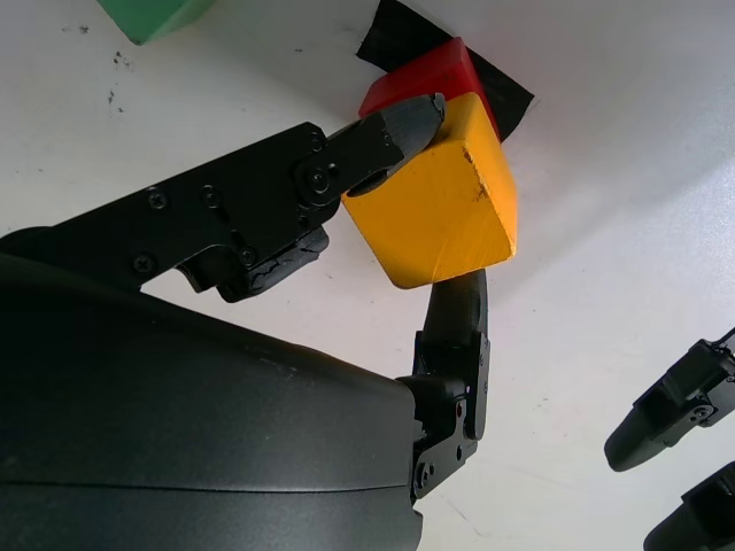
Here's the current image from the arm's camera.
From the viewpoint of this photo, pixel (494,458) is 38.9 centimetres away.
Pixel (521,153) is at a depth of 23.2 centimetres.
Comparing pixel (314,440) and pixel (21,49), the smaller distance from the camera belongs to pixel (314,440).
Pixel (577,392) is at a depth of 32.8 centimetres.
The estimated depth of pixel (260,52) from the camera is 22.2 centimetres.
Taking depth into account, pixel (494,458) and pixel (61,163) are 39.1 centimetres apart.
